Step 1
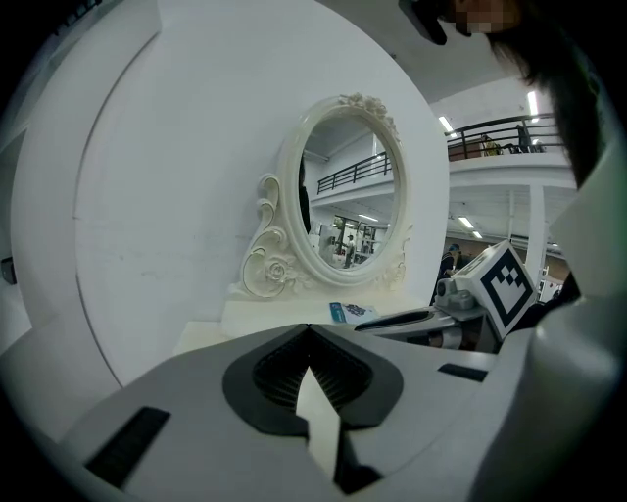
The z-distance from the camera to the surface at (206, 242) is 13.7 inches.
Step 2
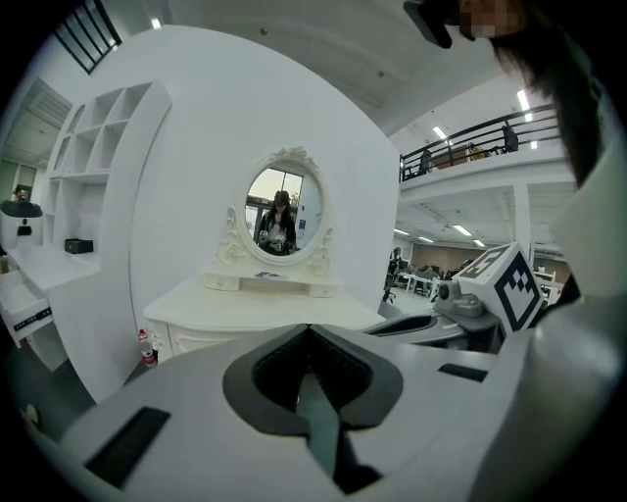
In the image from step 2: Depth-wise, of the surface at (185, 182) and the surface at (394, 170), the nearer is the surface at (185, 182).
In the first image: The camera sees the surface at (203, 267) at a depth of 13.9 inches.
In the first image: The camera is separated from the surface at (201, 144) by 11.5 inches.
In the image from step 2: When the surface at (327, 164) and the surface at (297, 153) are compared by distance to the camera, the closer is the surface at (297, 153).
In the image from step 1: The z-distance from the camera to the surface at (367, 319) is 14.5 inches.
